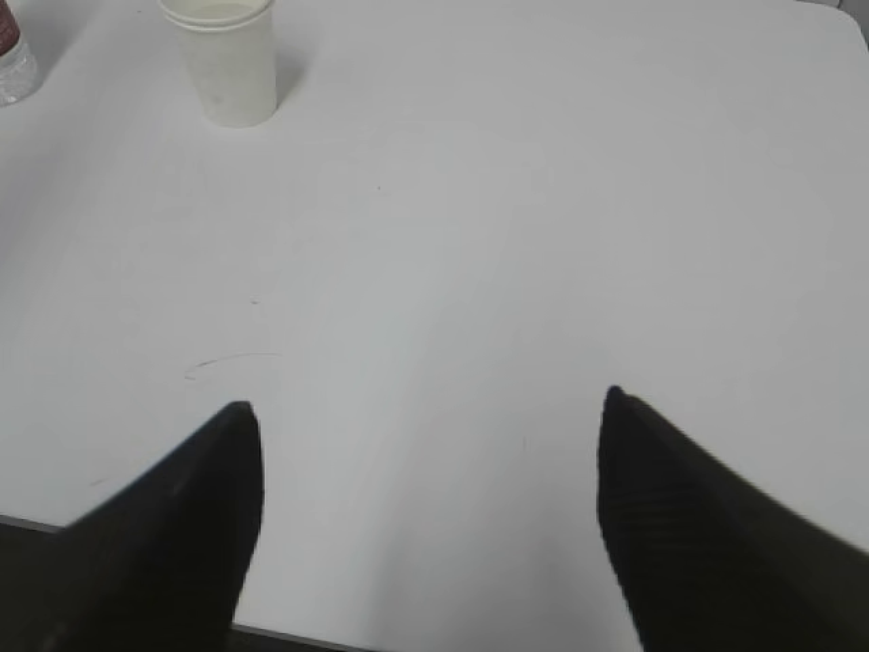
fingertips → the cup seen at (224, 57) ... 384 mm
